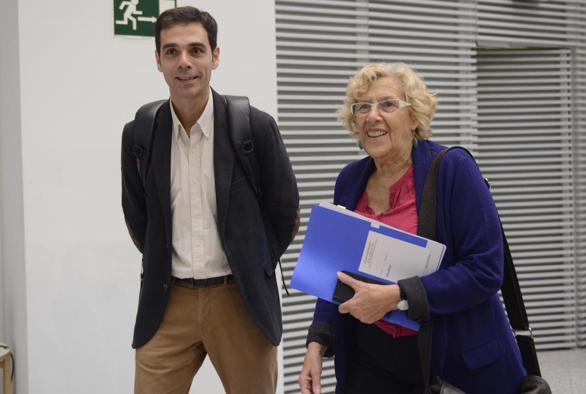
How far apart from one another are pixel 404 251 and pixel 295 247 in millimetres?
3046

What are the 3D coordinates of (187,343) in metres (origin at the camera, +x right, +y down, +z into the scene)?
(-0.43, 0.60, 2.47)

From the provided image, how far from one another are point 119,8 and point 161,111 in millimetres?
1535

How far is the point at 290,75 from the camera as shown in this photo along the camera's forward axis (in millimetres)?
5035

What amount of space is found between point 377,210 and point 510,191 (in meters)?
4.66

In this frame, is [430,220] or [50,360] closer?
[430,220]

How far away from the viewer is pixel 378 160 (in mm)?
2193

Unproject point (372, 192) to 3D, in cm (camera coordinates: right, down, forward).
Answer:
(29, -2, 223)

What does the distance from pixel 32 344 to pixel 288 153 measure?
248 cm

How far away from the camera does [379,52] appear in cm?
547

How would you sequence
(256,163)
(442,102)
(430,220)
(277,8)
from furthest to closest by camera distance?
(442,102), (277,8), (256,163), (430,220)

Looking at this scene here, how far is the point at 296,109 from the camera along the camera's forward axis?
16.8 ft

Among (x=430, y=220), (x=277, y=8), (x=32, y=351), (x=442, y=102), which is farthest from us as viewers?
(x=442, y=102)

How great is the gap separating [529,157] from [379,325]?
5.06 meters

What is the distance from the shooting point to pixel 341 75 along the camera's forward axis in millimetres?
5270

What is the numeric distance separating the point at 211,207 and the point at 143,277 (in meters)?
0.41

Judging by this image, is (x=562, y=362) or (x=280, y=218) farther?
(x=562, y=362)

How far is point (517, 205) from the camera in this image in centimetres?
630

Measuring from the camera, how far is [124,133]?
8.39 feet

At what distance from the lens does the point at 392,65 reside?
2.19m

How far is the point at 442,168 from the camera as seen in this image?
6.54 feet

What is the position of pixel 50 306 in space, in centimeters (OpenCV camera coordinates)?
(-144, 65, 357)
